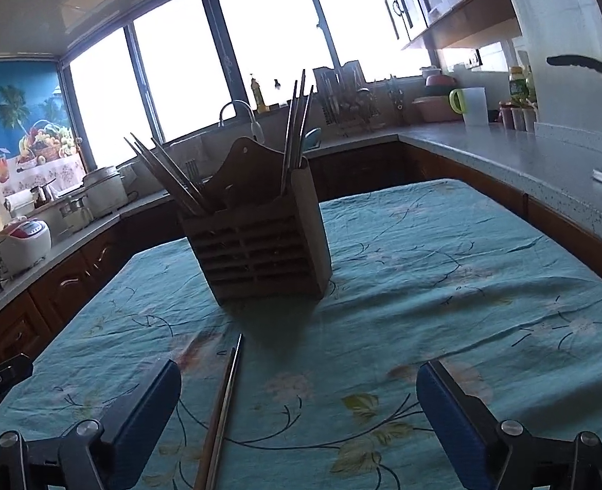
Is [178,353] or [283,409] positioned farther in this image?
[178,353]

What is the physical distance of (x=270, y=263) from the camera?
34.4cm

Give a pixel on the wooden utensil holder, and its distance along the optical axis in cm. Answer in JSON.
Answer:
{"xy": [256, 250], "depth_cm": 34.1}

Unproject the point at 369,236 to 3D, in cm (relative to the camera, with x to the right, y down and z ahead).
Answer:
(9.9, -1.3, 45.5)

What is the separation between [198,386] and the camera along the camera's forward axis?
0.828 ft

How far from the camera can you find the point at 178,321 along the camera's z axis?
0.371 metres

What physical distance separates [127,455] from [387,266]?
33.7 cm

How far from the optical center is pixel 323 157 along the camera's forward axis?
131.5cm

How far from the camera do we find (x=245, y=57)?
5.940ft

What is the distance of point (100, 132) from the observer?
6.644ft

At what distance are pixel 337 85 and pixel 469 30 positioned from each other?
2.484ft

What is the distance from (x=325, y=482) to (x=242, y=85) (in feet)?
7.000

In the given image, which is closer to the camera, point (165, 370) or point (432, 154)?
point (165, 370)

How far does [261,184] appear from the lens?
366 mm

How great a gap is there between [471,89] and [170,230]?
150.6 centimetres

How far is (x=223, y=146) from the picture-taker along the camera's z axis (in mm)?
1844

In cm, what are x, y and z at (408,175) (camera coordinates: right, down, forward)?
(44.0, -29.2, 123.8)

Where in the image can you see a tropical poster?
[28,121]

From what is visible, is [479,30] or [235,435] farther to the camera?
[479,30]
